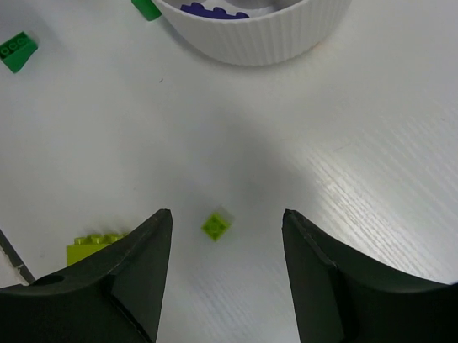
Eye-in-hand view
**Could you estimate how far the small green plastic brick located at <16, 51> is from the camera?**
29.0 cm.

**What is the real-world size of the small green plastic brick located at <16, 51> at its longest?**
3.2 cm.

